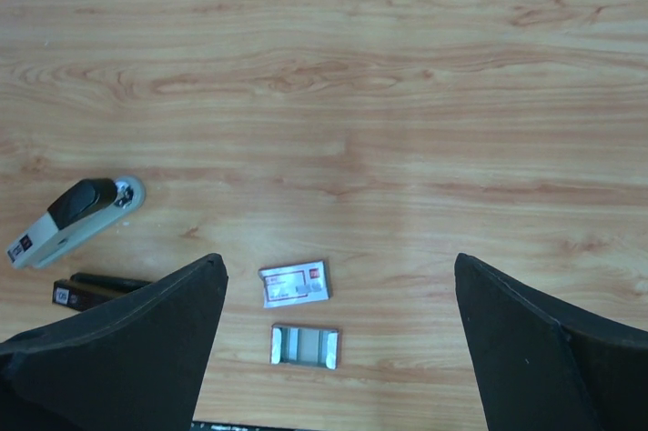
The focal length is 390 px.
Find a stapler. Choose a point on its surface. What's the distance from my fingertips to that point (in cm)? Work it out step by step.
Where the fingertips would meet: pixel (324, 263), depth: about 14.9 cm
Stapler: pixel (98, 200), depth: about 36.3 cm
Forward = object depth - fingertip depth = 36.3 - 14.9 = 21.4 cm
Right of the fingertips: about -22.0 cm
Down from the fingertips: about -3.3 cm
Total distance = sqrt(forward^2 + right^2 + down^2) = sqrt(21.4^2 + (-22.0)^2 + (-3.3)^2) = 30.9 cm
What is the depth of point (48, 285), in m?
0.434
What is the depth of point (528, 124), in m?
0.379
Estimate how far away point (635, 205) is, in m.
0.371
